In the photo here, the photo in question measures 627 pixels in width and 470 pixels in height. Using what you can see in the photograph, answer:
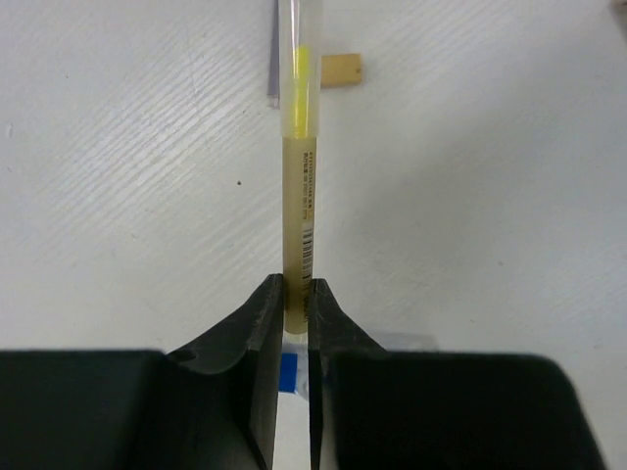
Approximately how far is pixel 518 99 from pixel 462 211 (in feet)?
0.21

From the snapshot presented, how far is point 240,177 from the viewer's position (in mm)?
210

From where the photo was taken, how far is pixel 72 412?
0.03 m

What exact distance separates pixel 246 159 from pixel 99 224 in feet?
0.30

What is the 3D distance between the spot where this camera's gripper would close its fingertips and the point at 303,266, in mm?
16

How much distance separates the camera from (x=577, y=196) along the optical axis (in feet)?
0.70

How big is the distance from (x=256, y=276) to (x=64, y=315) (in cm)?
12.2

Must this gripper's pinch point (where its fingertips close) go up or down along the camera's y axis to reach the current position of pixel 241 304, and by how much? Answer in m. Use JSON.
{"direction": "down", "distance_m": 0.021}

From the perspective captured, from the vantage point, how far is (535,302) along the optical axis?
0.23m

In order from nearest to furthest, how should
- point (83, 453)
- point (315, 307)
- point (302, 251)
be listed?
point (83, 453)
point (315, 307)
point (302, 251)

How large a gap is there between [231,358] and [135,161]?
17.0cm

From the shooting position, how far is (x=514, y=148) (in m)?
0.21

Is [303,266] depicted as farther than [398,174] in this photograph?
No

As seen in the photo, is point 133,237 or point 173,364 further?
point 133,237

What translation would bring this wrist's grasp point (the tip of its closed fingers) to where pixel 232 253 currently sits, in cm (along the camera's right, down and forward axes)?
(-3.9, -1.0, 7.2)

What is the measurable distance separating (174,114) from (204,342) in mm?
155

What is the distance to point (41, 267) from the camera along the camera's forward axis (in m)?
0.22

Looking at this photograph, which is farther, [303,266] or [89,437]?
[303,266]

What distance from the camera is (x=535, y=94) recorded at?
0.653 feet

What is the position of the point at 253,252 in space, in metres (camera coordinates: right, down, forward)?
(-0.033, 0.006, 0.222)

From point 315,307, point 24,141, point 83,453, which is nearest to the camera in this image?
point 83,453

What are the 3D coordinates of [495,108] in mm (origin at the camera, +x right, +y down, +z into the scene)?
(98, -70, 201)

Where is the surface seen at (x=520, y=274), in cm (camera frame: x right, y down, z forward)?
(12.6, 2.0, 22.6)

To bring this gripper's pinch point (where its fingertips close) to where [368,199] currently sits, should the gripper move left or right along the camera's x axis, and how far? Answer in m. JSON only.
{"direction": "right", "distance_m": 0.038}

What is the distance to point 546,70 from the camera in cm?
19.6

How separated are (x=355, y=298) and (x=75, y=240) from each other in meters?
0.17

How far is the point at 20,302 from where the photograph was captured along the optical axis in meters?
0.23
